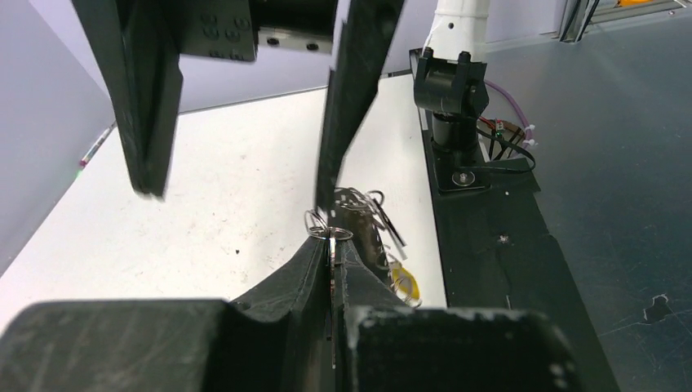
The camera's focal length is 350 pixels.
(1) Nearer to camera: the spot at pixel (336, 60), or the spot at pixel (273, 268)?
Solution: Going with the spot at pixel (336, 60).
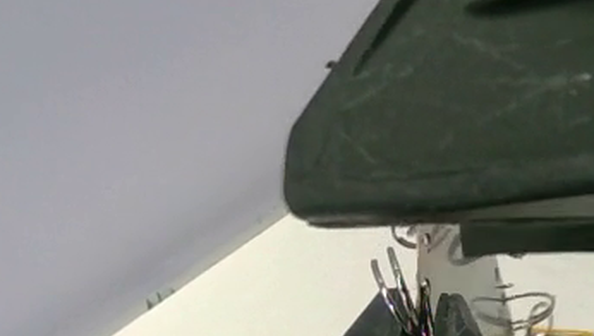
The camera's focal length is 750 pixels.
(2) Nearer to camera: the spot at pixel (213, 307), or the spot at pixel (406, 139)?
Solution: Going with the spot at pixel (406, 139).
